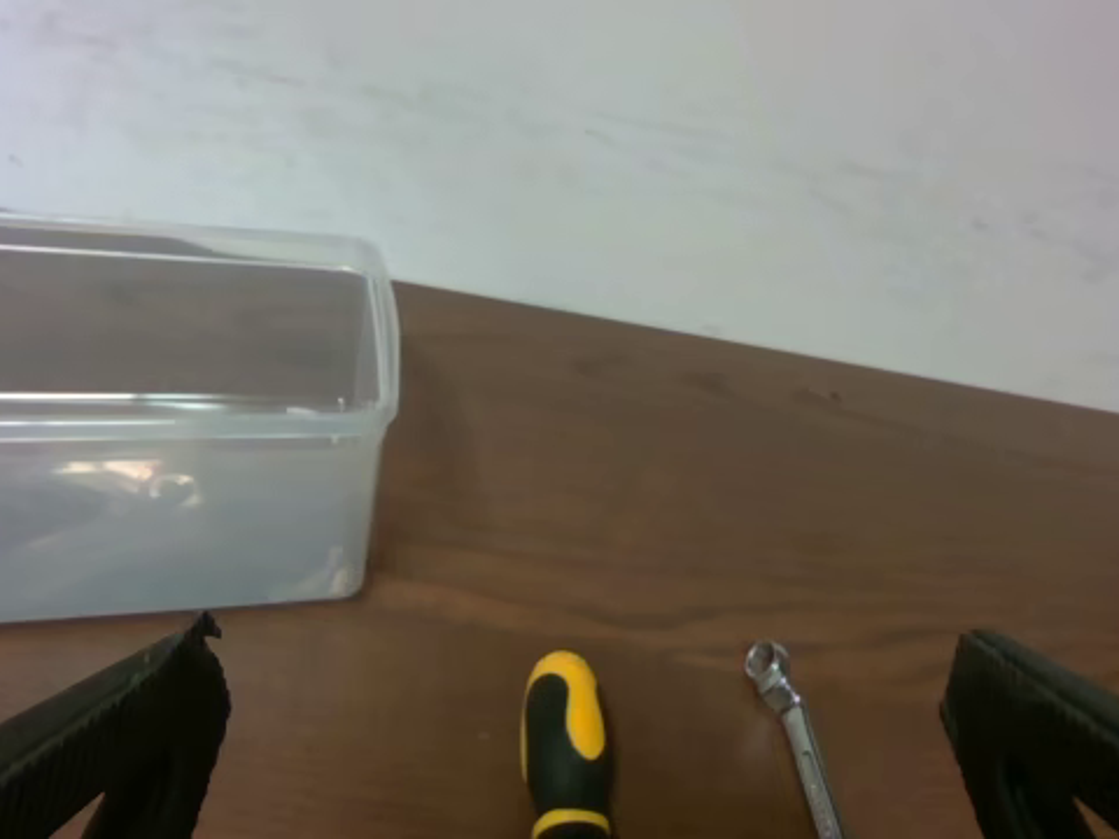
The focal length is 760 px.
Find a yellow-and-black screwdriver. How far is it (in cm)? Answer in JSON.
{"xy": [567, 749], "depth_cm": 24.8}
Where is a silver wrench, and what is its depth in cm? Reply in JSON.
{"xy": [768, 663], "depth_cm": 33.3}
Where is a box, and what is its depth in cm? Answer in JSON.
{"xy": [122, 385], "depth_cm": 39.6}
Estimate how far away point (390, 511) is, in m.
0.377
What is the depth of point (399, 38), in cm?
51.7
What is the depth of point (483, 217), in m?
0.580
